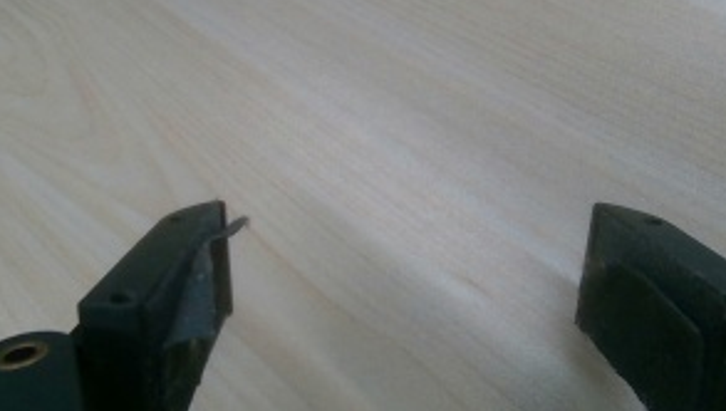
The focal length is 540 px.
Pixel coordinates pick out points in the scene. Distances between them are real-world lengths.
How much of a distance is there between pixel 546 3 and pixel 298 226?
9.5cm

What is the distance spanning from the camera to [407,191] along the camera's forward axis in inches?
5.43

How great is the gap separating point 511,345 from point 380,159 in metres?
0.06

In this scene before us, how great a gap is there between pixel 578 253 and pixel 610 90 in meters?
0.05

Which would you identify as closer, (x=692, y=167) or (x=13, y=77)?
(x=692, y=167)

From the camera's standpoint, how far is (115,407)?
0.07 meters

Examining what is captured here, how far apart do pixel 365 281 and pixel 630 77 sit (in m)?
0.09

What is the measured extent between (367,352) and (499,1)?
10.6 cm

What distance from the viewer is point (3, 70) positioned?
0.18 metres

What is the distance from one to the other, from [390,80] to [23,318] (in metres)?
0.12

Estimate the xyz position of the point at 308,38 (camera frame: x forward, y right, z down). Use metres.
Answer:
(0.165, -0.017, -0.051)

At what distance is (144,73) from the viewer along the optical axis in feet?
0.56

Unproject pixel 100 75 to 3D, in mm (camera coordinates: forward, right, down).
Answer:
(175, -86, -43)

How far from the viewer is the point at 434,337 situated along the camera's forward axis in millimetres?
122

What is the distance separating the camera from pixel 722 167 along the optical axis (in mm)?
126

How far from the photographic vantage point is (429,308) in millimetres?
125

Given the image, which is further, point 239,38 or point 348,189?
point 239,38

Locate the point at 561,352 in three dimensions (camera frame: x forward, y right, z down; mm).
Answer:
(116, 43, 32)

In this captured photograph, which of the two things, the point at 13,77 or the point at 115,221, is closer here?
the point at 115,221

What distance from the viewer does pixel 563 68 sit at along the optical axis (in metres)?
0.14

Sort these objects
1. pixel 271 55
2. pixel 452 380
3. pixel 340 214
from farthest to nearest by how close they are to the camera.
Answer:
pixel 271 55 > pixel 340 214 > pixel 452 380

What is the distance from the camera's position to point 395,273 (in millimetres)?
130

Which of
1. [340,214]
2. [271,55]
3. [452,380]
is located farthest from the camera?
[271,55]
